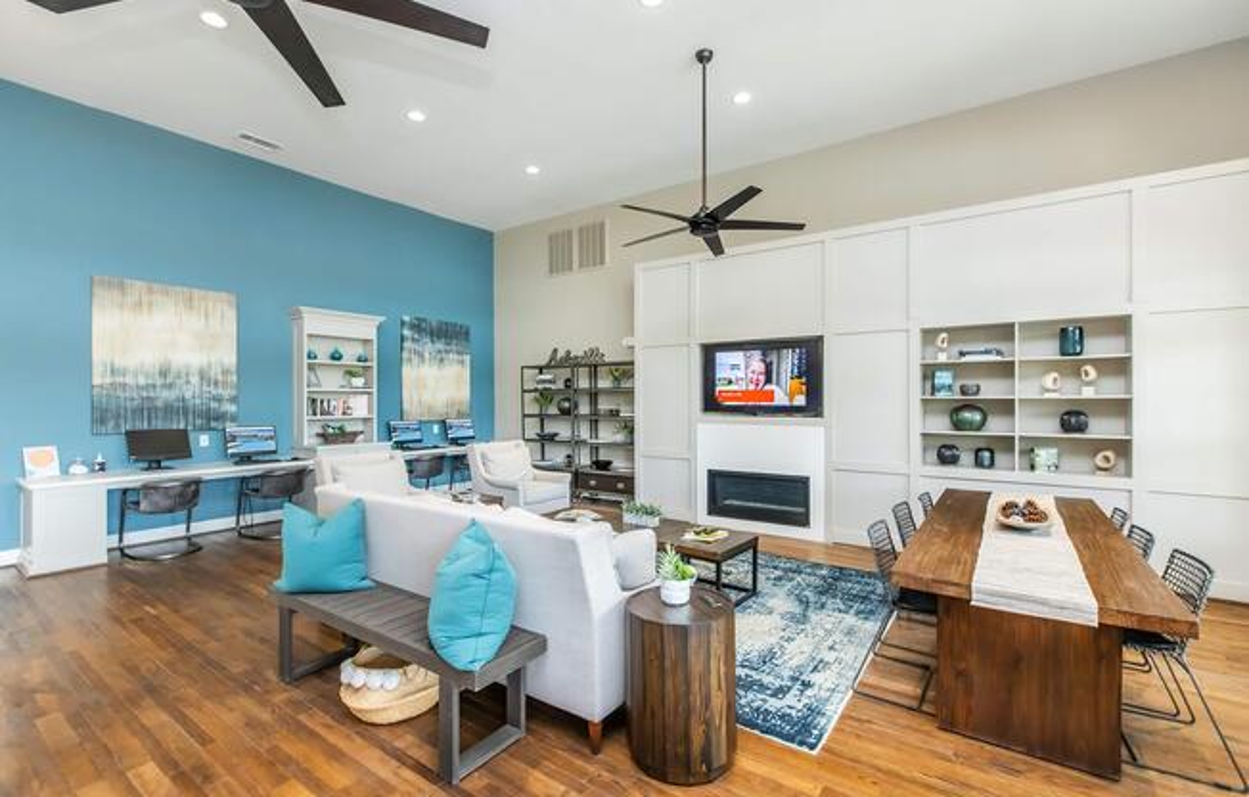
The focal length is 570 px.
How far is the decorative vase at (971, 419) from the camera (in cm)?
480.5
